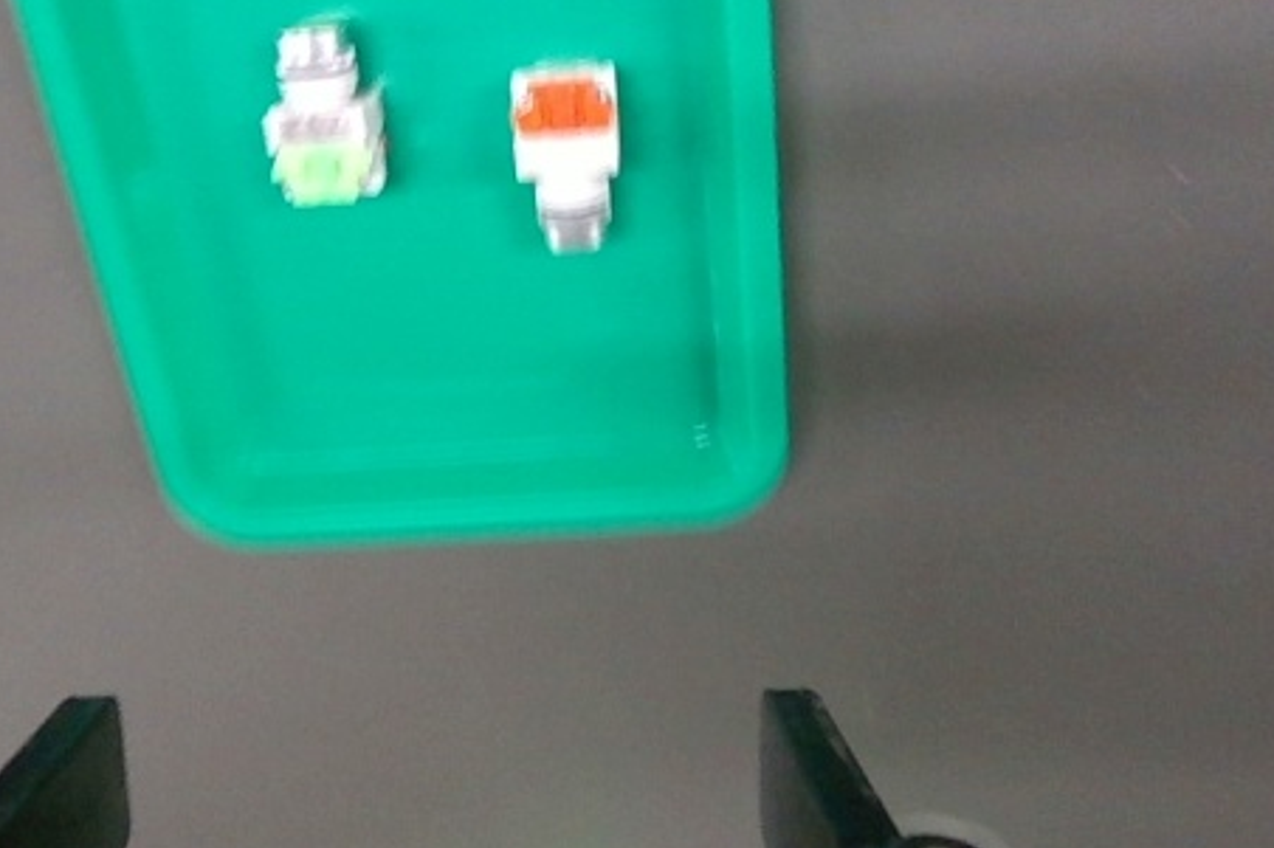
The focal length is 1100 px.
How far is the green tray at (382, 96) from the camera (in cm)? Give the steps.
Actual size ≈ 26.2 cm
Edge pixels: (48, 111), (772, 80)
Apparent size = √((772 - 48)² + (111 - 80)²) = 725 px
Depth = focal length × actual size / apparent size = 1100 × 26.2 / 725 = 39.8 cm
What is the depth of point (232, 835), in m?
0.599
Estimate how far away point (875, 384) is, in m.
0.443
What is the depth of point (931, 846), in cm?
10.7
